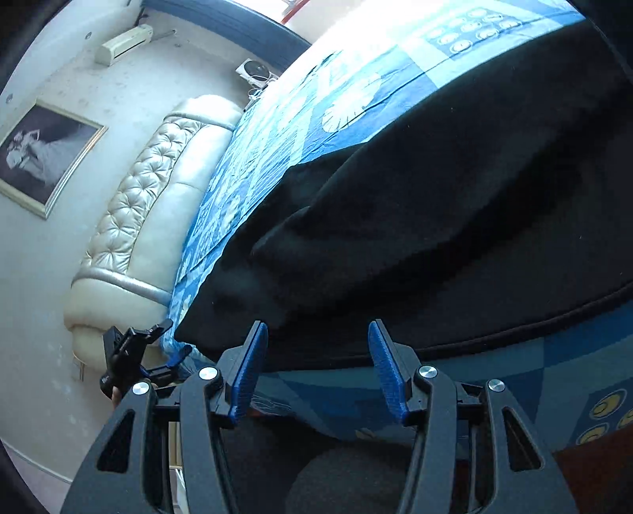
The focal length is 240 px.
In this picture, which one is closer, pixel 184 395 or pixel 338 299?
pixel 184 395

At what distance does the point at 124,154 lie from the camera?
1.158 meters

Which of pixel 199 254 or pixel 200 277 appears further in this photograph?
pixel 199 254

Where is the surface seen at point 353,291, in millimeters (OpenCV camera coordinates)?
(24, 18, 168)

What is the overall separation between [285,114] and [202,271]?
52.0 centimetres

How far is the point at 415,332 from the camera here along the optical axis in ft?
0.429

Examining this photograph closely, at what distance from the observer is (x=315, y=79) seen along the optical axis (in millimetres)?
544

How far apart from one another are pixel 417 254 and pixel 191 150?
63.34 inches

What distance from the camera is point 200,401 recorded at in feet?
0.195

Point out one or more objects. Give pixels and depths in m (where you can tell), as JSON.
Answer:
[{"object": "pants", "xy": [435, 222]}, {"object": "padded cream headboard", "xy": [150, 198], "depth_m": 1.066}]

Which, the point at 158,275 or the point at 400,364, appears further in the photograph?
the point at 158,275

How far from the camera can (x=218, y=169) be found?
124.1 cm

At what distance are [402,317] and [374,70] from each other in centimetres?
39.7

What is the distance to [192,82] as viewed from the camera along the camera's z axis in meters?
1.632

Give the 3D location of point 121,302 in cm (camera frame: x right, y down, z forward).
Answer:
(-85.3, 15.9, 78.2)

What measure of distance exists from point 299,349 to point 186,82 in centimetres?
266.6

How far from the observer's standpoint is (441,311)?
0.122 meters

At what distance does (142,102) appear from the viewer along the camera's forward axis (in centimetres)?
128.5
